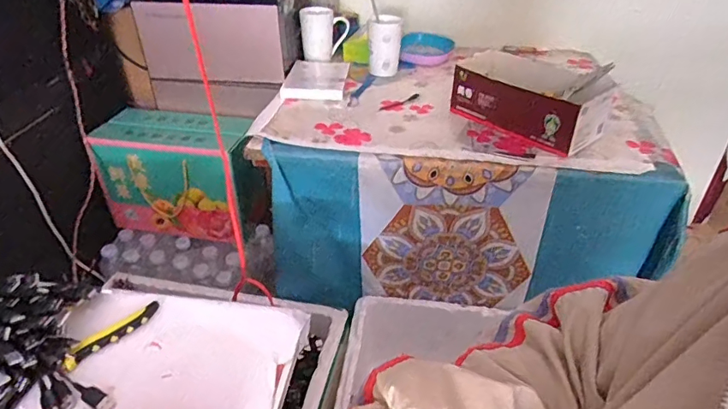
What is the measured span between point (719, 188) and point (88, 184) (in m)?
1.803

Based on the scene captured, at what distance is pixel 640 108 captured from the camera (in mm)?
967

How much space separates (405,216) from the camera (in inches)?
33.14

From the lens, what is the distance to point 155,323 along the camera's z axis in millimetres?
535

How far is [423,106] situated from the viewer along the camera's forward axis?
961 mm

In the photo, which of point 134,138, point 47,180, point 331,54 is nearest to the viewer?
point 47,180

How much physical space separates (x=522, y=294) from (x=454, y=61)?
591 millimetres

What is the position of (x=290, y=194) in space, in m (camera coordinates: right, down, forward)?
(-0.132, -0.018, 0.879)

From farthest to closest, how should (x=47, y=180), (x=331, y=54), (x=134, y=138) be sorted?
(x=331, y=54), (x=134, y=138), (x=47, y=180)

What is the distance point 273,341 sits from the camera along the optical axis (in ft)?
1.706

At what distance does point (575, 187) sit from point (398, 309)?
0.390 metres

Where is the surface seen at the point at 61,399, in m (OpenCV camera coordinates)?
(-0.285, 0.184, 0.458)

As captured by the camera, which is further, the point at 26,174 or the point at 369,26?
the point at 369,26

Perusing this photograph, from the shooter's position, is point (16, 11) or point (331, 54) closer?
point (16, 11)

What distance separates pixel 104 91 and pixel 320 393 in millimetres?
758

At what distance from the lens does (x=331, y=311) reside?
0.941 m

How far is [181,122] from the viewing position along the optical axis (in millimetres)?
1038

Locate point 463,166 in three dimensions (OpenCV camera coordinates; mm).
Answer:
(162, -62, 788)

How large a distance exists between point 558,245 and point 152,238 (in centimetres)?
88.3

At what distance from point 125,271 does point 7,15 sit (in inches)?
20.20

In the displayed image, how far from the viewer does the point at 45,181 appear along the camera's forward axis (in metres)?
0.898

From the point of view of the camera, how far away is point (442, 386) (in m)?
0.301

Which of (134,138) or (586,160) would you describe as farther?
(134,138)
